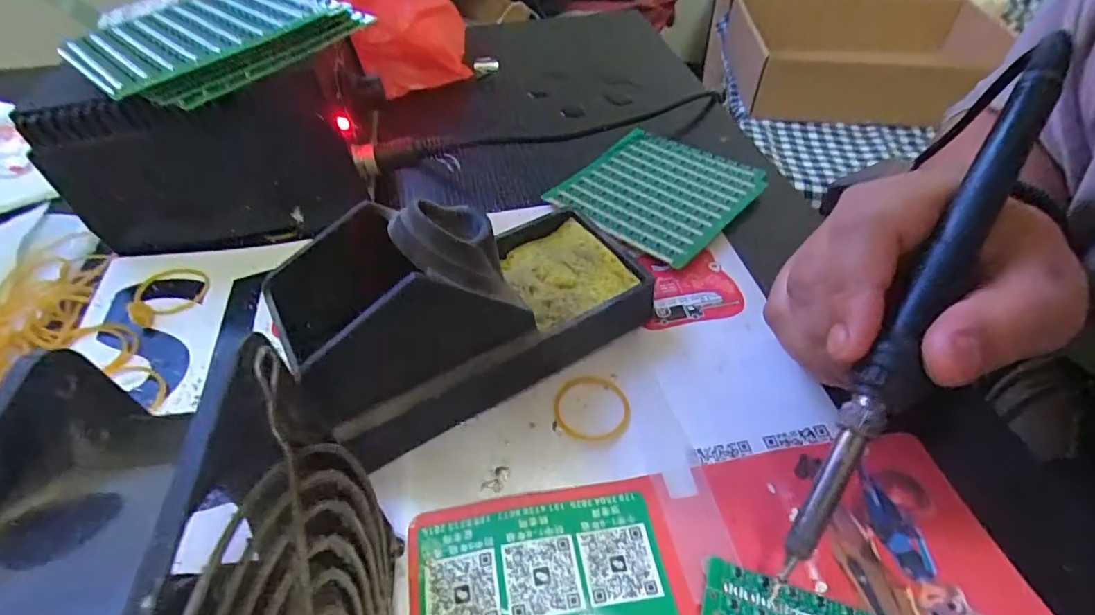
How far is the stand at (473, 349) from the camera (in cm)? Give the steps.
Edge pixels: (317, 417), (626, 252)
Physical size ≈ 14.3 cm
Size in pixels = sqrt((626 - 317)^2 + (417 - 252)^2) = 350 px
Focal length ≈ 530 px
Depth = focal length * physical size / size in pixels = 530 * 14.3 / 350 = 21.7 cm
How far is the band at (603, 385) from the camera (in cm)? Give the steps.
Edge pixels: (552, 408), (631, 408)
Physical size ≈ 3.3 cm
Size in pixels = 631 - 552 = 79 px
Depth = focal length * physical size / size in pixels = 530 * 3.3 / 79 = 22.1 cm
